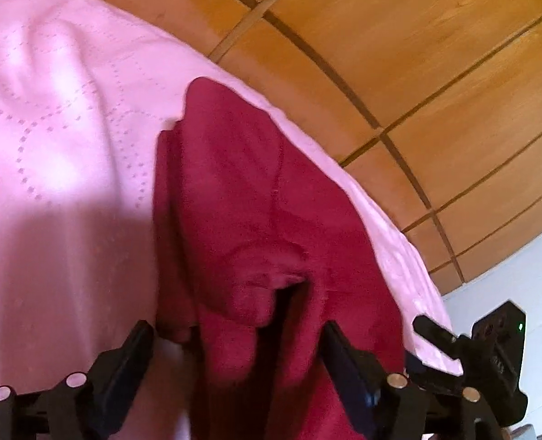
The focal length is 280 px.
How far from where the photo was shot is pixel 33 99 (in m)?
0.12

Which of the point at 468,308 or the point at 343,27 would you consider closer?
the point at 343,27

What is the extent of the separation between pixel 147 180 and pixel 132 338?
0.353 ft

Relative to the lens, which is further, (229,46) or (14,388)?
(229,46)

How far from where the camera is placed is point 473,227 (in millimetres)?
876

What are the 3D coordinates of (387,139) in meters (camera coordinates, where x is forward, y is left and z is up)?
(0.622, -0.287, 0.201)

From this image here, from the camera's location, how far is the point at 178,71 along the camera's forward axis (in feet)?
0.90

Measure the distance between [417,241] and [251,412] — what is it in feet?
3.25

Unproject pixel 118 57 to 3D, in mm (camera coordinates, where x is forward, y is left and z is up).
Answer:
(209, 139, 165)

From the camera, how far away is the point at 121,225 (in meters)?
0.13

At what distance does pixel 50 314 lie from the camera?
77 mm

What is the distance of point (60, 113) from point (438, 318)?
98.4 cm

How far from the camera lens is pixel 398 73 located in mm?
496

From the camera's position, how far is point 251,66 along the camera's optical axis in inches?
18.73

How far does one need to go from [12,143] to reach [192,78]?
0.760 feet

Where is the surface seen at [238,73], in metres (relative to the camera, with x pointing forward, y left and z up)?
(0.484, 0.054, 0.284)

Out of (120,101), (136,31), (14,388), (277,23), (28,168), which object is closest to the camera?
(14,388)

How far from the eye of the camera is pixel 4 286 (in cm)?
6.7

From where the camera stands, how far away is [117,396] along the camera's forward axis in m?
0.06

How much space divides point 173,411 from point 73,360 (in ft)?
0.16

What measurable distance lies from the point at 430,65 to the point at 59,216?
26.92 inches

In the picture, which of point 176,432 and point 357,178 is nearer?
point 176,432

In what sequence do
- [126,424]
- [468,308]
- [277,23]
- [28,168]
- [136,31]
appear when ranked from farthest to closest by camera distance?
[468,308], [277,23], [136,31], [28,168], [126,424]
